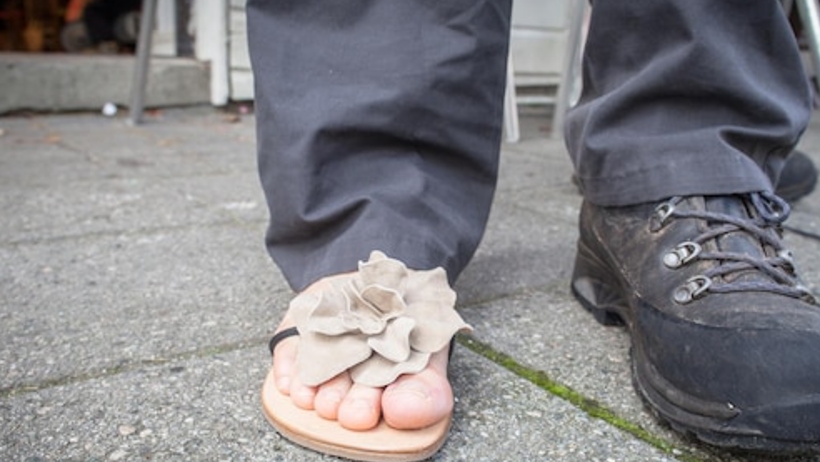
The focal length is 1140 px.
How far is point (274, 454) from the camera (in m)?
0.581
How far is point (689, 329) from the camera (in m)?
0.614
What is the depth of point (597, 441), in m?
0.607
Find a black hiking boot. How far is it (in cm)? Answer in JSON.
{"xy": [725, 324], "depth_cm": 60.1}
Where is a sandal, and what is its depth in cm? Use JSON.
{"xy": [370, 352], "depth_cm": 59.6}
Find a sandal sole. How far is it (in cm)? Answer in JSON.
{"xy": [349, 439], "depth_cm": 57.1}
